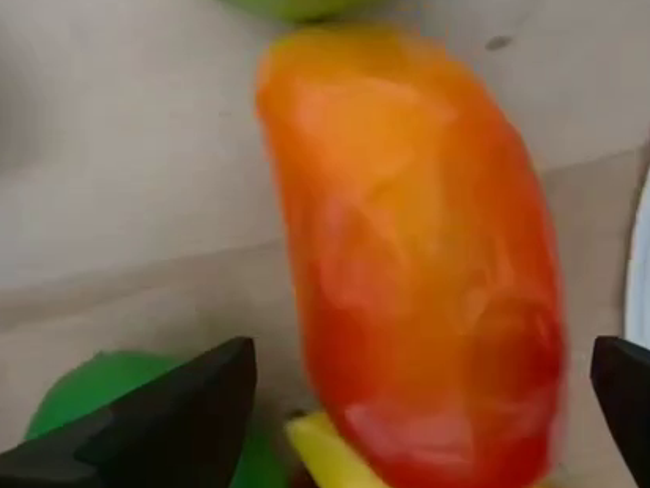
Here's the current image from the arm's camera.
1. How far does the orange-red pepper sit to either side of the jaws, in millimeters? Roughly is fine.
left 2 mm
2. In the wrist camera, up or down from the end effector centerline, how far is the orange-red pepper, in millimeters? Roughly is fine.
up 24 mm
